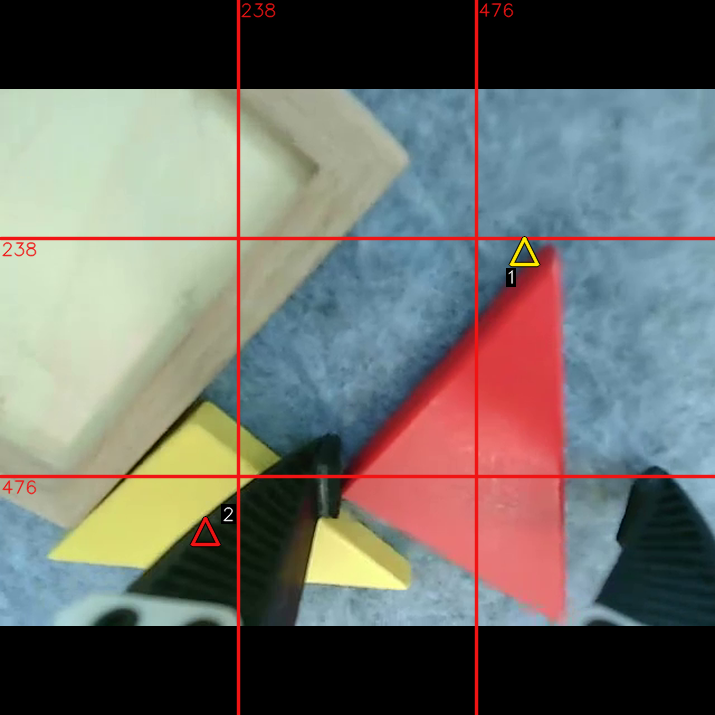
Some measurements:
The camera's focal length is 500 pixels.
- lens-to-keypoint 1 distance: 9.1 centimetres.
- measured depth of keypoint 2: 8.9 centimetres.
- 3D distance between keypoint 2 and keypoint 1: 7.5 centimetres.
